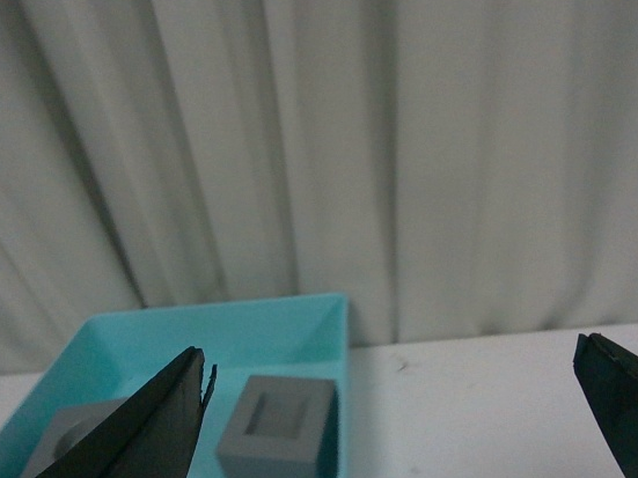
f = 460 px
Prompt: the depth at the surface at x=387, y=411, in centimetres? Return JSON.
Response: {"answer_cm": 50.3}

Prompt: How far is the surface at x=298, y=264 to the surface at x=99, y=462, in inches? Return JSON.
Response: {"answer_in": 17.9}

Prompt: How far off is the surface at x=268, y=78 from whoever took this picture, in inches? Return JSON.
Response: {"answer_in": 16.9}

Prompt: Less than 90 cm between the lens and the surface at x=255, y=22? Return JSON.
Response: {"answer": true}

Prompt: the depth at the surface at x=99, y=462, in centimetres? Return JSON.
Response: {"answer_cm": 6.7}

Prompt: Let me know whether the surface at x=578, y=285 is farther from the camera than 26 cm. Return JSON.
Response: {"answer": true}

